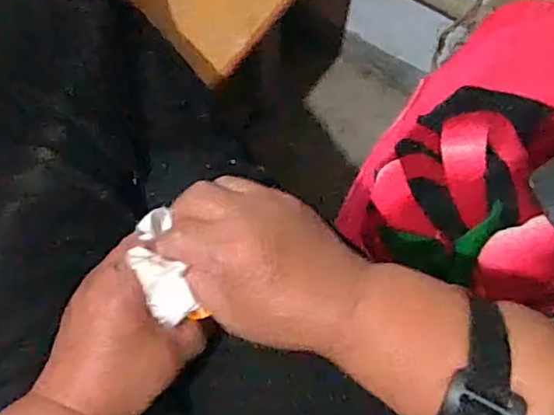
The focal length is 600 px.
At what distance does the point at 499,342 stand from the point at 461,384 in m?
0.03

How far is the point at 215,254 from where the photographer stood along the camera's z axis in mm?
321

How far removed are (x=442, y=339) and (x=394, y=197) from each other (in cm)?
21.7

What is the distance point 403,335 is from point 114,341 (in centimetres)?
16.3

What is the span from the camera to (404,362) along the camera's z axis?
31.8 cm

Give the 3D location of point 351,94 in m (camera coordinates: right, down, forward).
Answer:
(0.144, -0.220, 1.129)

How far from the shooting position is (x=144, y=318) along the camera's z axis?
36.2cm

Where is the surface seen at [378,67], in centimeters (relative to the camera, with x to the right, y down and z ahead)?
(18.9, -26.2, 108.1)

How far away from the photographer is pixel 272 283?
0.32m

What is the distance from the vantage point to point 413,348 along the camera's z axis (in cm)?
31.6

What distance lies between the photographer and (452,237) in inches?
19.75

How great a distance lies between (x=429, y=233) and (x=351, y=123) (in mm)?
639

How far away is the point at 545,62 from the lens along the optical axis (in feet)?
1.66

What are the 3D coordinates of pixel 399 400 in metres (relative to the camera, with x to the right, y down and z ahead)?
(0.063, 0.097, 0.319)

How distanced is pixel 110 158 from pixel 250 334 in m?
0.23

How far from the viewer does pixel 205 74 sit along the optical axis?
0.67m

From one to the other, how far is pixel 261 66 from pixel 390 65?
327mm

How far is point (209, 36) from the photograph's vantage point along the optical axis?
68.0 cm
